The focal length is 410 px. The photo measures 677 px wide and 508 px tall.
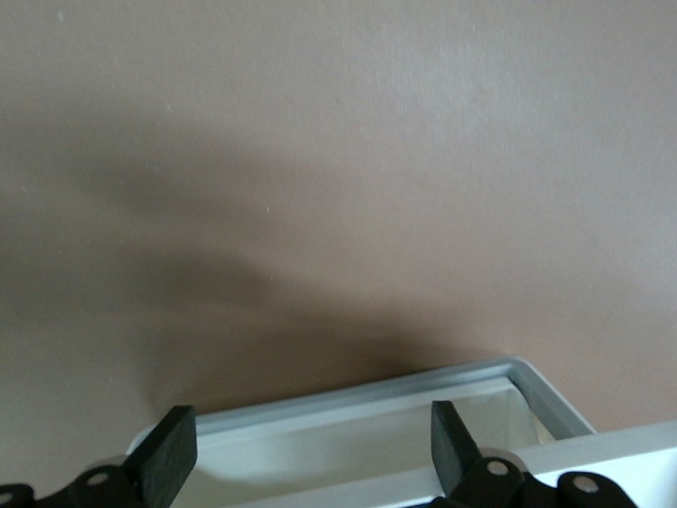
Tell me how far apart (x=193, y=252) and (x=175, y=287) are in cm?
2.7

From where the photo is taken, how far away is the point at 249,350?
0.283 meters

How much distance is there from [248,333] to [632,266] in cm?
27.2

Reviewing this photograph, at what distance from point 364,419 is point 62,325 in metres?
0.210

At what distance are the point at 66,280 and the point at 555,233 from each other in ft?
1.041

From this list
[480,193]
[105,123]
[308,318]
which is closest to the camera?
[105,123]

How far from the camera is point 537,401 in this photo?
10.38 inches

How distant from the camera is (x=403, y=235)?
26.3cm

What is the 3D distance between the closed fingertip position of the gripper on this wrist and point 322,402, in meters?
0.129

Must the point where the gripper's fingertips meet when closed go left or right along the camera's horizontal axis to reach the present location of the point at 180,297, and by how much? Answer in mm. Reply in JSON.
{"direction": "left", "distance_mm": 94}

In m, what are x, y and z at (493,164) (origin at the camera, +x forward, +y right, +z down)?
(0.252, 0.094, -0.058)

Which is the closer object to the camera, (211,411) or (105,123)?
(105,123)

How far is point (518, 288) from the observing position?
284 mm

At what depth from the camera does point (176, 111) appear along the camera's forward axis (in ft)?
0.742

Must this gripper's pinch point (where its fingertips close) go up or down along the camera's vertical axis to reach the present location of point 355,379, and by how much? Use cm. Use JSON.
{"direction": "down", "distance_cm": 2.6}

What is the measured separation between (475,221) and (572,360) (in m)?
0.143

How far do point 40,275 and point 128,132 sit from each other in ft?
0.354

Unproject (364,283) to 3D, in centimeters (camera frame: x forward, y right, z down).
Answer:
(27.3, 1.5, 1.6)

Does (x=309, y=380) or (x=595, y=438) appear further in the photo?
(x=309, y=380)

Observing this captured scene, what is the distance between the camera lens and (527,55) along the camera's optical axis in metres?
0.232

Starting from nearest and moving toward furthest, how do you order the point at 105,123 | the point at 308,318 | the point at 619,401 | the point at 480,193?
1. the point at 105,123
2. the point at 480,193
3. the point at 308,318
4. the point at 619,401

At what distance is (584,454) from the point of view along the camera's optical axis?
0.184 m

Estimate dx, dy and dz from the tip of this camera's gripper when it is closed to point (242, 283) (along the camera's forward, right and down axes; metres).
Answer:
(0.101, -0.054, -0.046)

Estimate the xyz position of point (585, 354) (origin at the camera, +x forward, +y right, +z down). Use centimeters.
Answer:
(30.9, 18.5, 7.3)

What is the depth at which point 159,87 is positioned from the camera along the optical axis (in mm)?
221

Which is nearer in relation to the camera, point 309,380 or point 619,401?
point 309,380

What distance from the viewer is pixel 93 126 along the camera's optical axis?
225 millimetres
